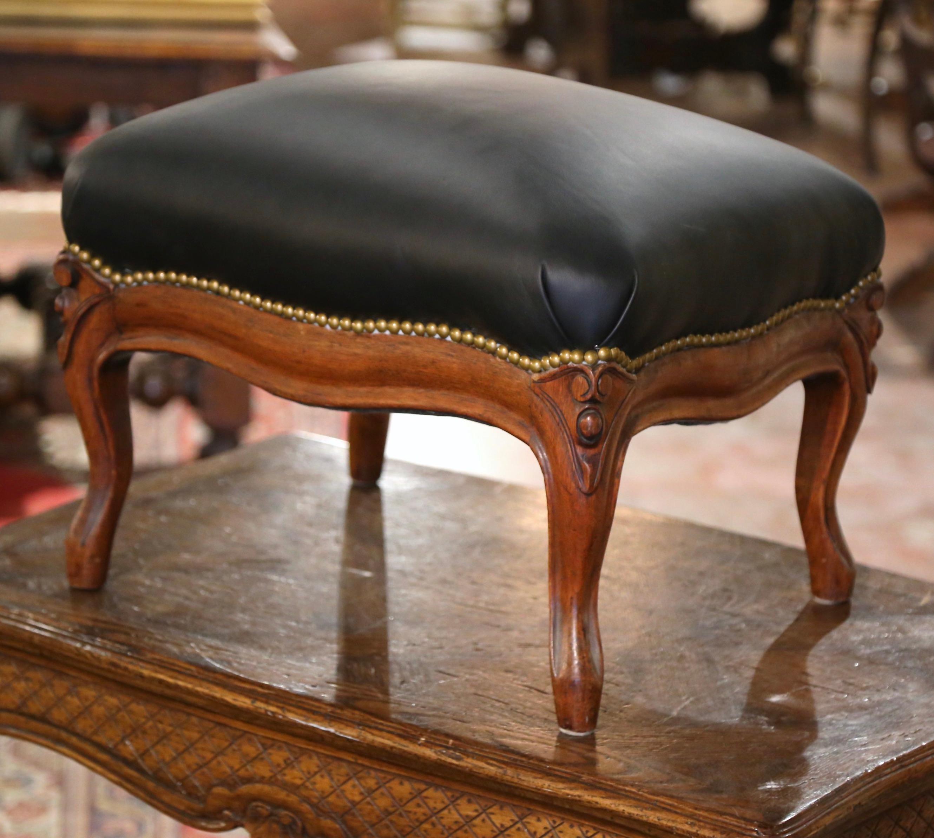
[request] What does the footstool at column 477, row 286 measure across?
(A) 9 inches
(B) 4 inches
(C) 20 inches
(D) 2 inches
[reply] (C)
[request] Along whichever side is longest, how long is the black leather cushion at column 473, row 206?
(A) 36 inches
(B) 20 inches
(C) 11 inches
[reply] (B)
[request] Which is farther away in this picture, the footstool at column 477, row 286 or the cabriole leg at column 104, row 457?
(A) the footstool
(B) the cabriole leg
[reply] (B)
